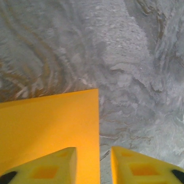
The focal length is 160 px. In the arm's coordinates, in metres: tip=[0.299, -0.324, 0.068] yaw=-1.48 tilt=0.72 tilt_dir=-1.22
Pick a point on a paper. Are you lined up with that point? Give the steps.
Paper: pixel (40, 127)
Where the gripper would land, going straight down: (55, 126)
Gap right in the picture ≈ -0.013 m
Gap up in the picture ≈ 0.003 m
Picture right, in the arm's axes = (cos(yaw), sin(yaw)) = (cos(-1.48), sin(-1.48)) = (0.091, -0.996)
Picture up, in the arm's axes = (-sin(yaw), cos(yaw)) = (0.996, 0.091)
Move = gap right · picture right + gap up · picture up = -0.013 · (0.091, -0.996) + 0.003 · (0.996, 0.091) = (0.002, 0.013) m
Target = tip + move = (0.299, -0.324) + (0.002, 0.013) = (0.301, -0.311) m
Distance to move = √(0.002² + 0.013²) = 0.013 m
Lined up (within 0.02 m)? 0.013 < 0.02, so yes
